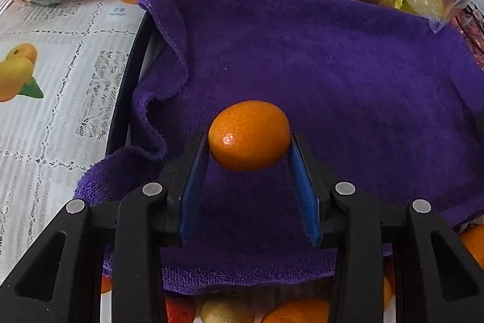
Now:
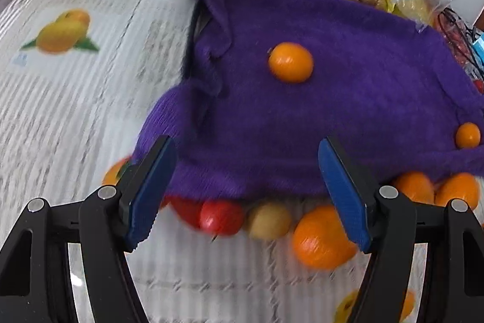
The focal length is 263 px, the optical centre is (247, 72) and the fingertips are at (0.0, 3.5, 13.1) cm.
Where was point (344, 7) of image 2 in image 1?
[340, 8]
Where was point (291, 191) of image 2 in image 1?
[258, 285]
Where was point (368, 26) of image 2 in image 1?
[371, 29]
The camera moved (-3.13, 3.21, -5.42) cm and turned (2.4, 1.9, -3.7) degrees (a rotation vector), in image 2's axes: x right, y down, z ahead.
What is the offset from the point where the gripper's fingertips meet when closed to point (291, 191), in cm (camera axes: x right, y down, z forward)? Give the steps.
Same point in image 1: (258, 285)
Lens distortion: too large to triangulate
Depth by eye ≈ 14.1 cm
Right of the camera ≈ 2.6 cm
Down from the camera ≈ 7.0 cm
From the fingertips = (right, down, depth) - fingertips = (2.6, 7.0, 14.1) - (0.0, 3.5, 13.1) = (2.6, 3.5, 1.0) cm
Between the fingers? no
